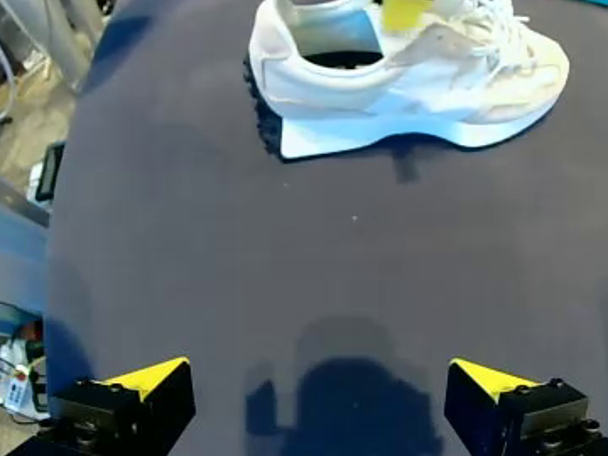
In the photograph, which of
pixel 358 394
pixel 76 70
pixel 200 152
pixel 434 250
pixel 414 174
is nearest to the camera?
pixel 358 394

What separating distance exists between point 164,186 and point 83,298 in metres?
0.13

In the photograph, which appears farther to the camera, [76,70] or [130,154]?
[76,70]

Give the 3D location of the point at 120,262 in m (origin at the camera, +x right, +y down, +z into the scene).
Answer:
(-0.160, 0.029, 0.281)

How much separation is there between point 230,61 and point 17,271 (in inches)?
22.00

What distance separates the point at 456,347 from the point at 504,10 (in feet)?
0.87

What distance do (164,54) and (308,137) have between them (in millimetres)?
234

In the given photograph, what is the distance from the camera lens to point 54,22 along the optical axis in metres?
1.05

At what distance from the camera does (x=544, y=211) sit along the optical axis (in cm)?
24.8

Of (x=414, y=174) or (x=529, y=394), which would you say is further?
(x=414, y=174)

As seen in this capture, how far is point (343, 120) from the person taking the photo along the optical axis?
0.845 ft

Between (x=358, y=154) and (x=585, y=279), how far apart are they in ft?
0.72

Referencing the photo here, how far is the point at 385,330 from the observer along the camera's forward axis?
0.24 meters

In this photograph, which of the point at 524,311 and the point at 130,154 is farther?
the point at 130,154

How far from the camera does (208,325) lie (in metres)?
0.25

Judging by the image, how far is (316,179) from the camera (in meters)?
0.28

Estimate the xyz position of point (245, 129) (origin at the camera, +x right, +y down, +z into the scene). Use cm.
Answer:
(-5.3, -8.8, 30.7)

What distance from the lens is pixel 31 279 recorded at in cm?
54.7

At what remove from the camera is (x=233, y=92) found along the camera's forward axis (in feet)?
1.06

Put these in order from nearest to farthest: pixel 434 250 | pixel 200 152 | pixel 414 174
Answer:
pixel 434 250 < pixel 414 174 < pixel 200 152

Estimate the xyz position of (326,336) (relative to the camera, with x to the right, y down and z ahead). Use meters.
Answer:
(0.016, 0.076, 0.241)

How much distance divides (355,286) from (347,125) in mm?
121

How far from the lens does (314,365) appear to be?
0.771ft
